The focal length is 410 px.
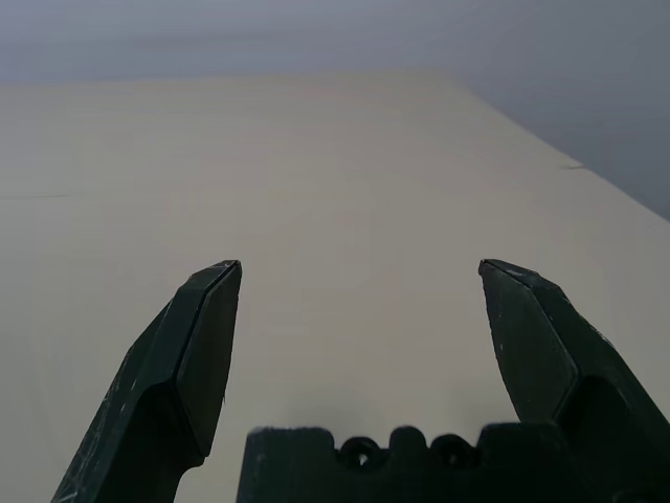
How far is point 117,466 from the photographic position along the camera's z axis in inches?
2.44

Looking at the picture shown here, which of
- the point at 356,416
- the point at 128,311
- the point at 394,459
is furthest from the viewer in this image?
the point at 128,311

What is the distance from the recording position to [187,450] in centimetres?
8.4

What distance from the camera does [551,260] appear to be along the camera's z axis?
282mm

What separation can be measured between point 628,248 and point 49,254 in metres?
0.43

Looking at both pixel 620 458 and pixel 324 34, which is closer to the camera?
pixel 620 458

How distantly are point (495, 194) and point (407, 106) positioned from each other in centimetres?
30.5

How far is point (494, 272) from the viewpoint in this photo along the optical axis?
11.2 cm

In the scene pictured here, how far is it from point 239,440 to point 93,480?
12.6 centimetres

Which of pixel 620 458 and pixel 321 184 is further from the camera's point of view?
pixel 321 184

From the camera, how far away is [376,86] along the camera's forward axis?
71.7 centimetres

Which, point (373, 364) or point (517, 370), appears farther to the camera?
point (373, 364)

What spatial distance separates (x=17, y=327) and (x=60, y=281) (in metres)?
0.04

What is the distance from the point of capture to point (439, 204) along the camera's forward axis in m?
0.36

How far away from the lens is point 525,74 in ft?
2.46

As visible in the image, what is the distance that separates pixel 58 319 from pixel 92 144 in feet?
1.20

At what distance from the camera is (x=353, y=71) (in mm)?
736

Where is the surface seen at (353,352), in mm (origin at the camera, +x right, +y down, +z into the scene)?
(13, 53, 215)

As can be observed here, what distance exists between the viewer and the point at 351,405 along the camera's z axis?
0.616 ft

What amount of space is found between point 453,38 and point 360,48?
0.538 ft

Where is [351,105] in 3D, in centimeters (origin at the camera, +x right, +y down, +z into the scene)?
(3.6, -22.6, 63.9)

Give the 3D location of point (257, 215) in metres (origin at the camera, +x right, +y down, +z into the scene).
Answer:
(-0.061, -0.030, 0.353)

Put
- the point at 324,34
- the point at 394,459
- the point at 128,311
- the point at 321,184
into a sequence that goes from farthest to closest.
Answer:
the point at 324,34 > the point at 321,184 > the point at 128,311 > the point at 394,459
